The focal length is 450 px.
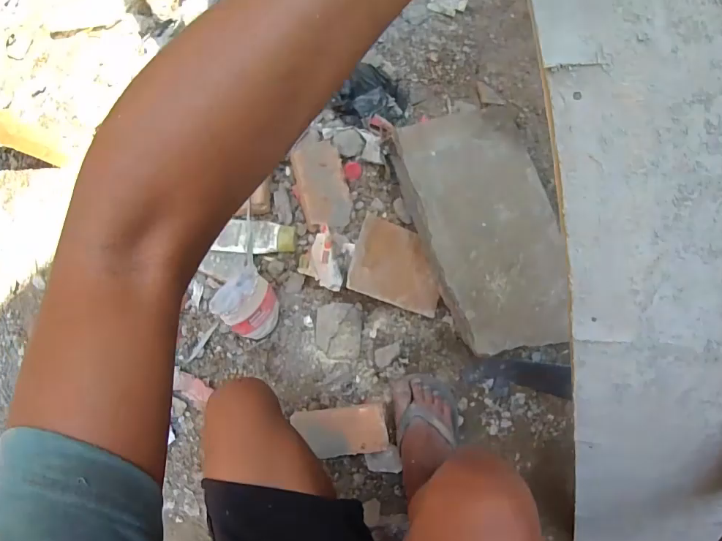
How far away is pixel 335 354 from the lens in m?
0.735

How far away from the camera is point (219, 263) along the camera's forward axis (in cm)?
71.9

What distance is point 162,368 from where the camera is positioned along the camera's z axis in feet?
0.561

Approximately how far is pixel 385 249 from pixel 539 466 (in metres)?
0.465

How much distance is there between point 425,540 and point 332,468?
0.480 m

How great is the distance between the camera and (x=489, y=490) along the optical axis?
267 mm

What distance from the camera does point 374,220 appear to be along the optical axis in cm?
71.4

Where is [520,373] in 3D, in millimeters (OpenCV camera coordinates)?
(270, 175, 719)

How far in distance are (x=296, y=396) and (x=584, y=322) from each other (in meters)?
0.522

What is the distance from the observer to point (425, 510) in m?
0.286

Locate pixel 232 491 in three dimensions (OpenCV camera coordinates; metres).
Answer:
(-0.161, 0.250, 0.469)

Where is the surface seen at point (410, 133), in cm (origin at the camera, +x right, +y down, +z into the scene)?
(7.2, -21.7, 68.8)

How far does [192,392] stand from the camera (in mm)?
736

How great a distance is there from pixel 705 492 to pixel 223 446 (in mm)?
582

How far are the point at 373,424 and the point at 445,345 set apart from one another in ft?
0.583

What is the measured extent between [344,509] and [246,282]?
1.243ft

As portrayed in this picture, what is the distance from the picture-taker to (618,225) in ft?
0.908

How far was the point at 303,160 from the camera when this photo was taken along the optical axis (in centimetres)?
70.5
